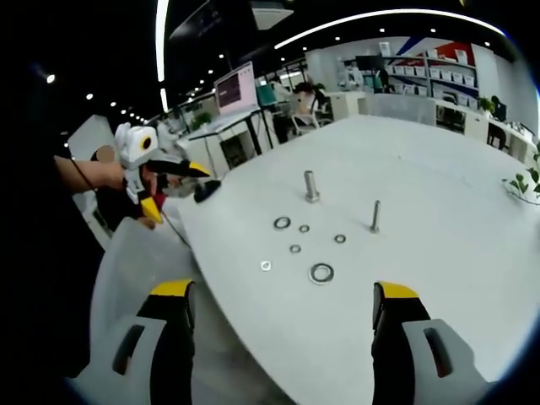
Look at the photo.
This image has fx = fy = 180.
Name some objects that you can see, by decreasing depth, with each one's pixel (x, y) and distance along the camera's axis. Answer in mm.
1. metal bolt: [312, 196], 369 mm
2. metal bolt: [375, 226], 265 mm

